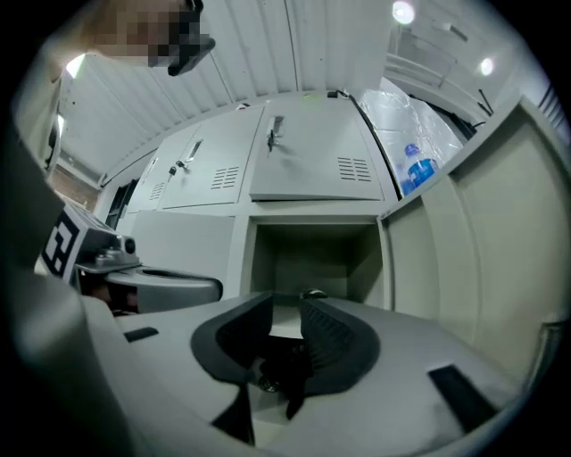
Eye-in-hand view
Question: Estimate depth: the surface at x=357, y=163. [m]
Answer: 0.251

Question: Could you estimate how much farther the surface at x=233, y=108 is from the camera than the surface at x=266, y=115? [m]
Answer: 0.740

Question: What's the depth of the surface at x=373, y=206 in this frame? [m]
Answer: 0.221

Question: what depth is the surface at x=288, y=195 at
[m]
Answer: 0.238

